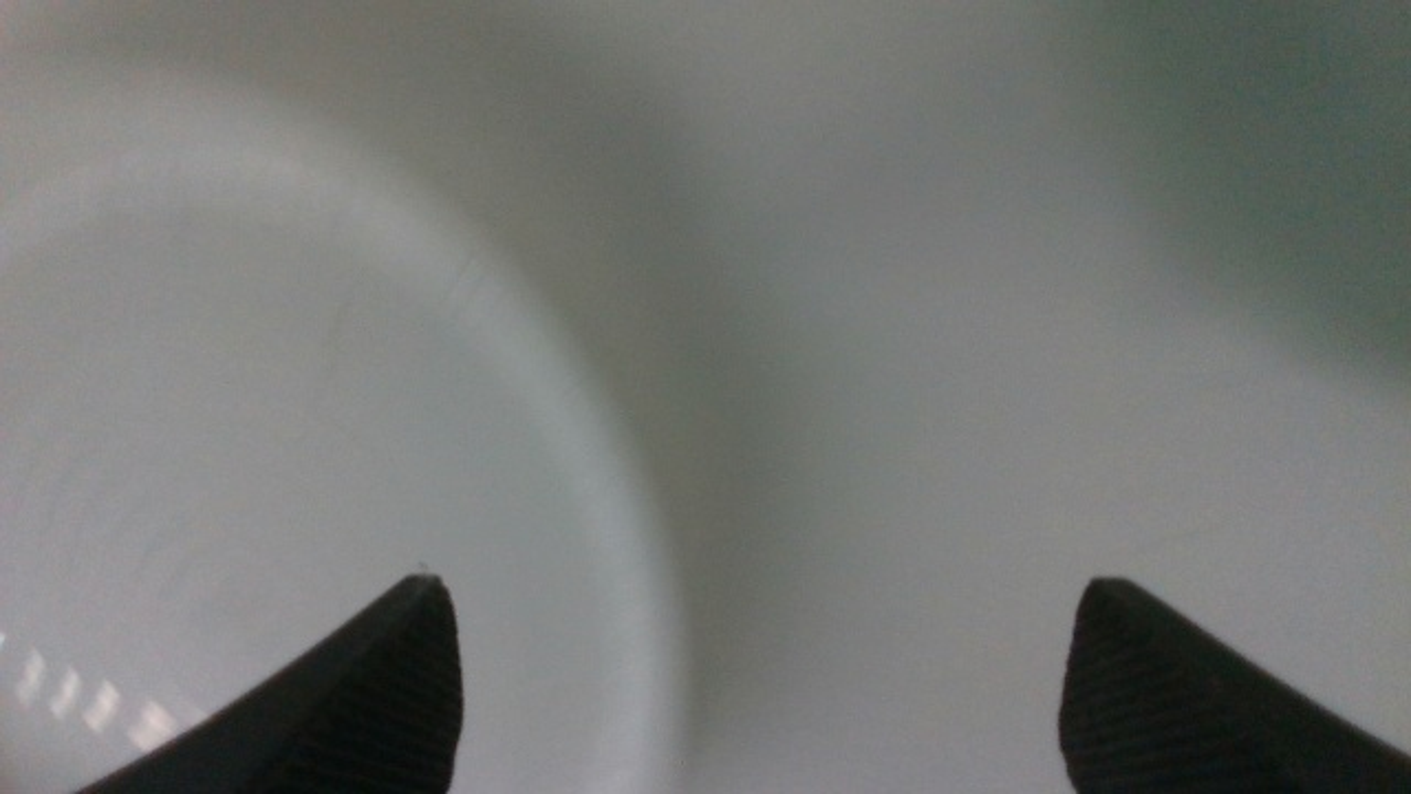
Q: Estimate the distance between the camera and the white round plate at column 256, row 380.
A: 0.182 m.
